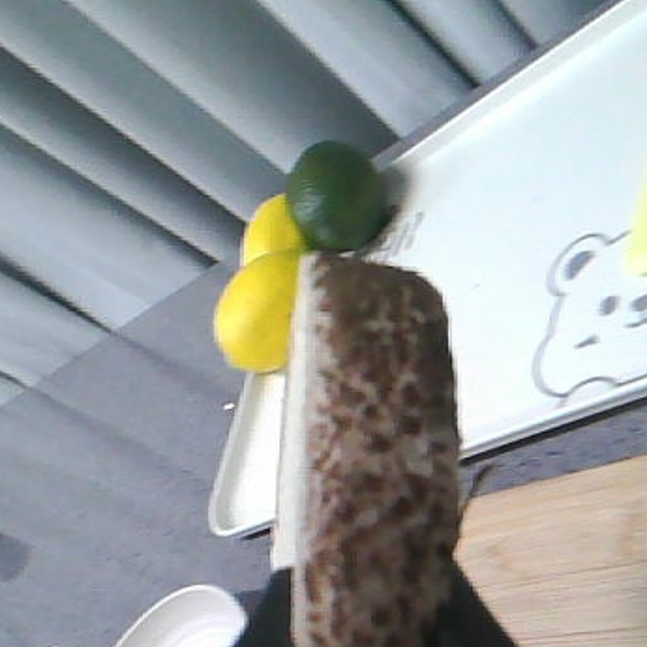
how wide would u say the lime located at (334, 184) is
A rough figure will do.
6 centimetres
